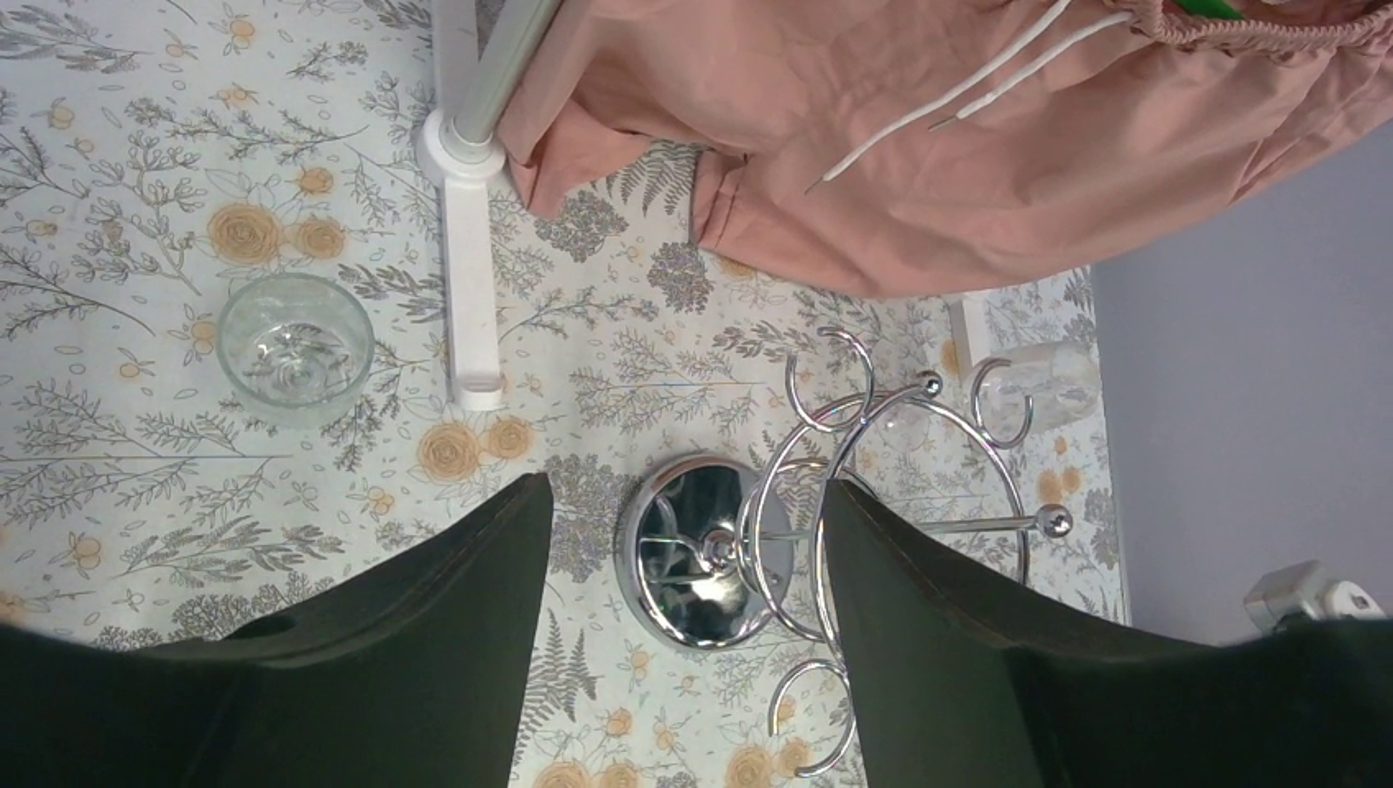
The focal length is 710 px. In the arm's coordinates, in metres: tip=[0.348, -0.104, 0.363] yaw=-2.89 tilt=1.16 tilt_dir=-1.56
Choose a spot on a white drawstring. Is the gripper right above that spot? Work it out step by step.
White drawstring: at (1027, 36)
Where the gripper would land: (432, 537)
Gap right in the image ~ 0.211 m
Gap up in the image ~ 0.234 m
Image right, in the arm's axes = (cos(yaw), sin(yaw)) = (cos(-2.89), sin(-2.89)) = (-0.969, -0.249)
Image up, in the arm's axes = (-sin(yaw), cos(yaw)) = (0.249, -0.969)
Move = gap right * image right + gap up * image up = 0.211 * (-0.969, -0.249) + 0.234 * (0.249, -0.969) = (-0.146, -0.279) m
Target = tip + move = (0.348, -0.104) + (-0.146, -0.279) = (0.202, -0.383) m
Distance to move = sqrt((-0.146)**2 + (-0.279)**2) = 0.315 m
Lined up (within 0.02 m)? 0.315 >= 0.02, so no
